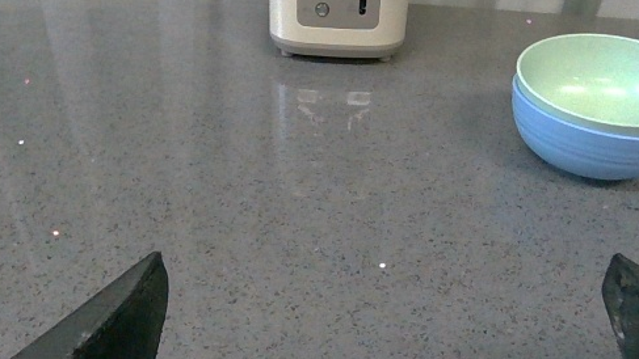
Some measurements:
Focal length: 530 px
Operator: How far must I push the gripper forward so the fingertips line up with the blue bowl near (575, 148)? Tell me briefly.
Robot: Estimated 247 millimetres.
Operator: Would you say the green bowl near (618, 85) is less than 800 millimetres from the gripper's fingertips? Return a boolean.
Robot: true
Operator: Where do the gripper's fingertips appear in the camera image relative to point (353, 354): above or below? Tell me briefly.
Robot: In the camera image, the gripper's fingertips are above point (353, 354).
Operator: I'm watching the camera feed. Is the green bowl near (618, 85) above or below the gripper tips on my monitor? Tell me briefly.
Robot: The green bowl near (618, 85) appears above the gripper tips in the image.
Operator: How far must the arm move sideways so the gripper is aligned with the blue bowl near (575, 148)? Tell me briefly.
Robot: 164 millimetres to the right or so.
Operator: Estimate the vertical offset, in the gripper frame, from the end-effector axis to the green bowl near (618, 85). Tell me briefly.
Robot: You'd move 95 millimetres down.
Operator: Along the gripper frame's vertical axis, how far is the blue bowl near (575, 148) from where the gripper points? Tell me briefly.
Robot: Move 107 millimetres down.
